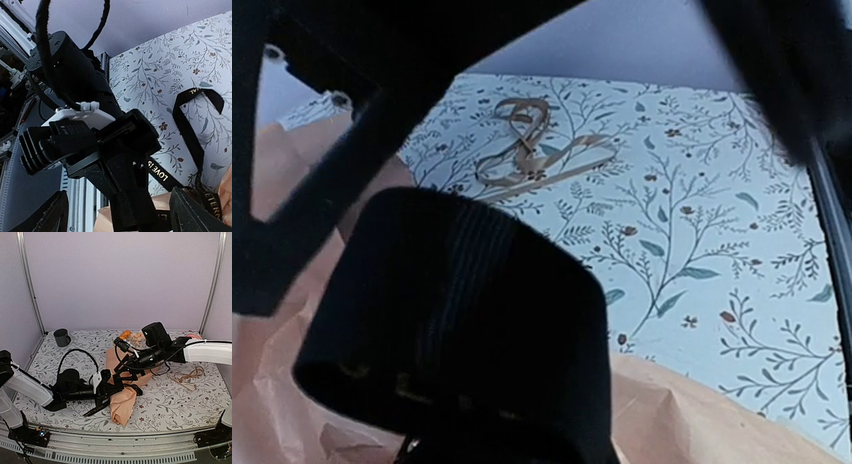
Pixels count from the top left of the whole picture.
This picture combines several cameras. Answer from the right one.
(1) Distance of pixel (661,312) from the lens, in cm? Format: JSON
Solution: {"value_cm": 29.2}
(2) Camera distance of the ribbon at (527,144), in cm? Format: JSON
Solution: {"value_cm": 48.6}
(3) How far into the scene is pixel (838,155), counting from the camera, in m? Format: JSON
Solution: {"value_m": 0.403}
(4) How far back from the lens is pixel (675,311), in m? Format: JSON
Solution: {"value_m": 0.291}
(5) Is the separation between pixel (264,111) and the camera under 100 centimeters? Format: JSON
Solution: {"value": true}
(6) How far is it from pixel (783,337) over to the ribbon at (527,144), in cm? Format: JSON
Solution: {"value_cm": 32.0}
